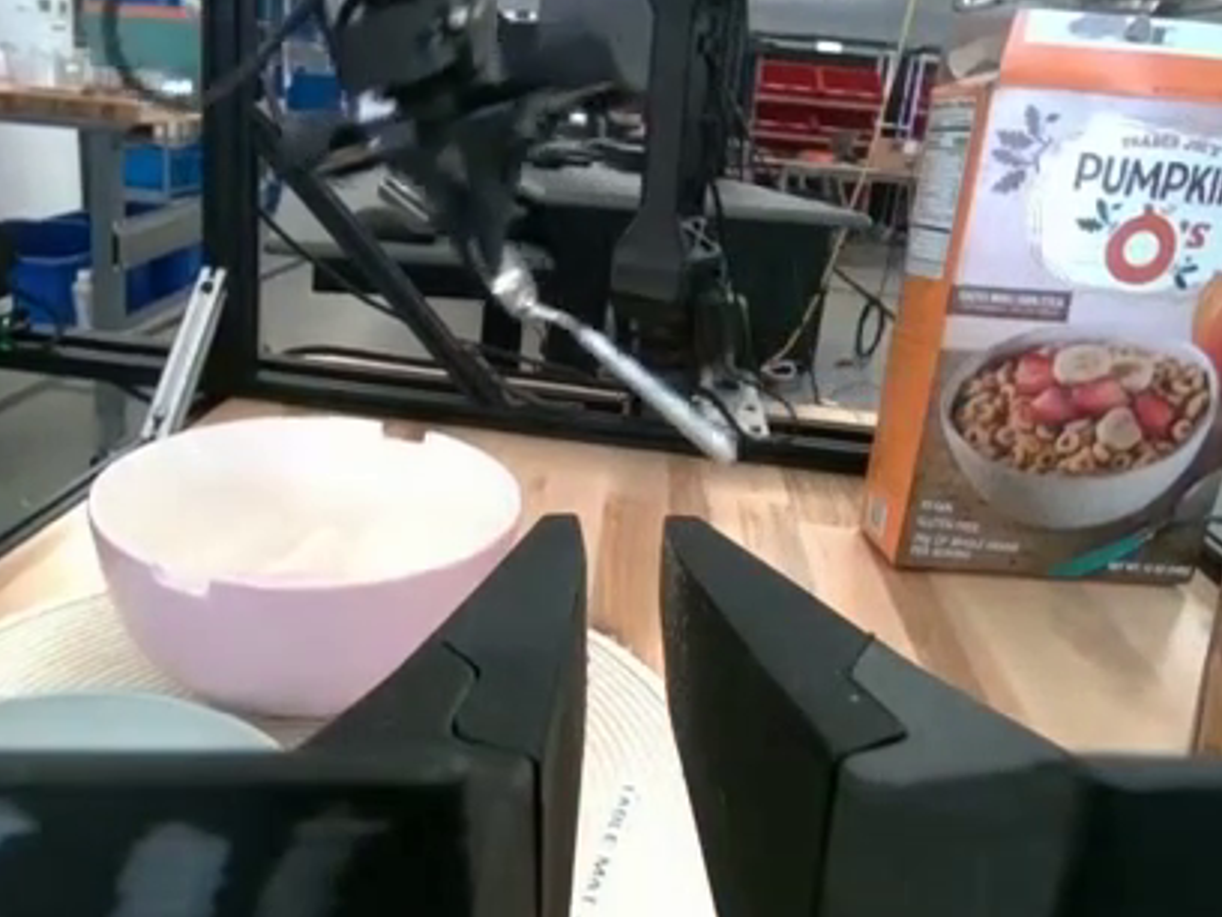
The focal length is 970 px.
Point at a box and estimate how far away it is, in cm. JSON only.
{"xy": [1124, 148], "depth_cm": 54.0}
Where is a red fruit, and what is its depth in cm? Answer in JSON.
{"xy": [1097, 394], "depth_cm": 58.9}
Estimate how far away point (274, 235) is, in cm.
84.9
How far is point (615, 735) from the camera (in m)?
0.432
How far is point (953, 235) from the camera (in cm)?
57.5
